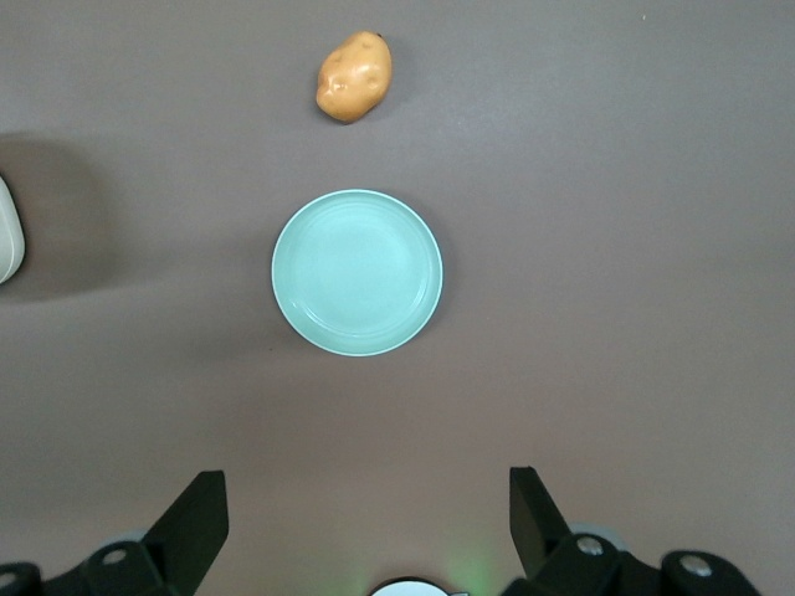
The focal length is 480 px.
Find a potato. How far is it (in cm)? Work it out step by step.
Location: (354, 77)
Opposite edges: (322, 110), (387, 45)
Span in pixels = √((387 − 322)² + (110 − 45)²) = 92 px
True span ≈ 9.2 cm
Distance = focal length × true span / span in pixels = 480 × 9.2 / 92 = 48.0 cm
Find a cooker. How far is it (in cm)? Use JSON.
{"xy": [8, 235], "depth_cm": 51.8}
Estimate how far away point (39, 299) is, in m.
0.573
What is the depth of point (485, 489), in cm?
66.6
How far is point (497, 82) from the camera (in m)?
0.528
